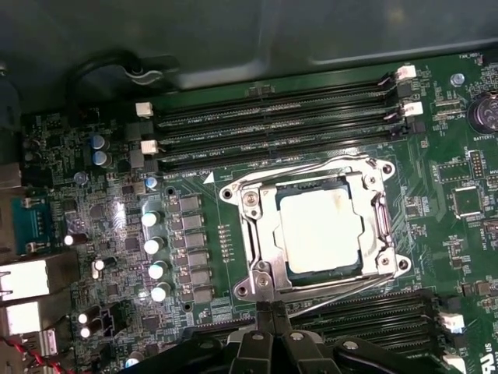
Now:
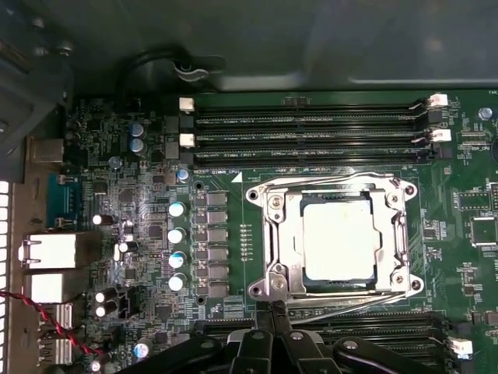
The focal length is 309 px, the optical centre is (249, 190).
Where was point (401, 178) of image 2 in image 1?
[378, 158]
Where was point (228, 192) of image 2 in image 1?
[201, 194]
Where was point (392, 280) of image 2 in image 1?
[378, 263]
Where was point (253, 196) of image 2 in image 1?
[227, 195]
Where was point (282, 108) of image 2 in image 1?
[247, 100]
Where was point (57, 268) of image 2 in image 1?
[31, 296]
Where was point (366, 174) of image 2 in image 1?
[341, 158]
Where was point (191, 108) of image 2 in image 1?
[150, 113]
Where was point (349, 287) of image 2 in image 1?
[336, 276]
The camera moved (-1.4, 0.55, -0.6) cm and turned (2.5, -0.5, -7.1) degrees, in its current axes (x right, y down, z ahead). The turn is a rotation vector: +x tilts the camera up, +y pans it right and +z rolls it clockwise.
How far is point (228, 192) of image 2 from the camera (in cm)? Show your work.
In image 1: (201, 194)
Lens distortion: small
Without the rotation = (201, 194) rotated by (-2.5, 0.5, 7.1) degrees = (203, 202)
Shift in x = 203 - 228 = -25 px
Pixels from centre = 203 - 249 = -46 px
Depth = (focal length · move right - pixels from centre · move ahead) / shift = (309 · (-1.4) - (-46) · (-0.6)) / (-25) = (-432.6 - 27.6) / (-25) = -460.2 / (-25) = 18.4 cm
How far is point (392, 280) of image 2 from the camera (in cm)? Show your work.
In image 1: (378, 263)
Lens distortion: small
Without the rotation = (378, 263) rotated by (-2.5, 0.5, 7.1) degrees = (372, 294)
Shift in x = 372 - 392 = -20 px
Pixels from centre = 372 - 249 = 123 px
Depth = (focal length · move right - pixels from centre · move ahead) / shift = (309 · (-1.4) - 123 · (-0.6)) / (-20) = (-432.6 - (-73.8)) / (-20) = -358.8 / (-20) = 17.9 cm
